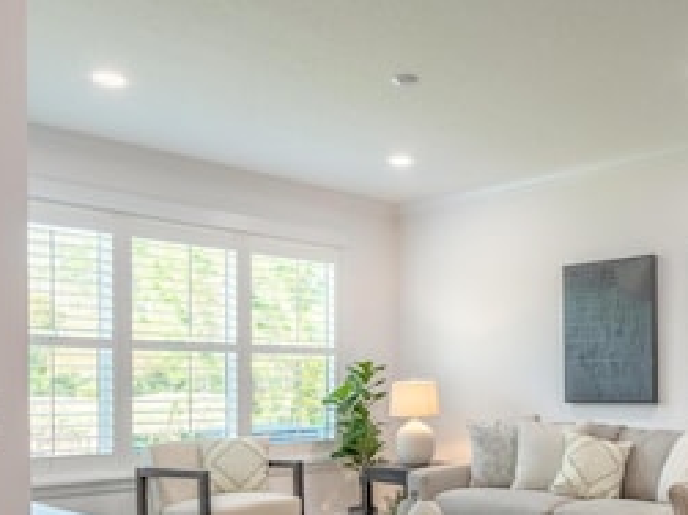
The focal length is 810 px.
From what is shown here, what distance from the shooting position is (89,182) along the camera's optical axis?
18.2ft

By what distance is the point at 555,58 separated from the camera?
12.4ft

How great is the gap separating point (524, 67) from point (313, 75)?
1016 millimetres

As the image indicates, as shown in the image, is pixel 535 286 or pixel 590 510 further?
pixel 535 286

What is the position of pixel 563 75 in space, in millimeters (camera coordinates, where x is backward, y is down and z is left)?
(-3964, -878, -1078)

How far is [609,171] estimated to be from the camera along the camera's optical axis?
549cm

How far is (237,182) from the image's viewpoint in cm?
619

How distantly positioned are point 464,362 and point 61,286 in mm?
2820

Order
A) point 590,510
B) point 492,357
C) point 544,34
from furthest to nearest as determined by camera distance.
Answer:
point 492,357 → point 590,510 → point 544,34

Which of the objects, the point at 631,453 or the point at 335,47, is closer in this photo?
the point at 335,47

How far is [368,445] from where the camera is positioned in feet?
19.8

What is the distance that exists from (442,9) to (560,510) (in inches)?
105

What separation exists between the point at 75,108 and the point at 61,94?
0.77 feet

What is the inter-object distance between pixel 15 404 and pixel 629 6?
2567mm

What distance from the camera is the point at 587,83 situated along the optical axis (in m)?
4.05

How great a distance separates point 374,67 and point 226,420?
2967 millimetres

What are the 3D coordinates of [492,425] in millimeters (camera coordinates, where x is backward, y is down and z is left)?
(-5444, 1159, -1024)

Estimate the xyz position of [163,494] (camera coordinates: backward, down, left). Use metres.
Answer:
(-5.08, 1.44, 1.04)

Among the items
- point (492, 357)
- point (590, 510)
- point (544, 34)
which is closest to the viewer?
point (544, 34)

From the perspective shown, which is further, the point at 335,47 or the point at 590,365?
the point at 590,365

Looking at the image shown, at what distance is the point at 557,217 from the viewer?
5.80 metres

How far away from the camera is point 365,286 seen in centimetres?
683

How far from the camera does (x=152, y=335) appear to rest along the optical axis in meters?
5.72
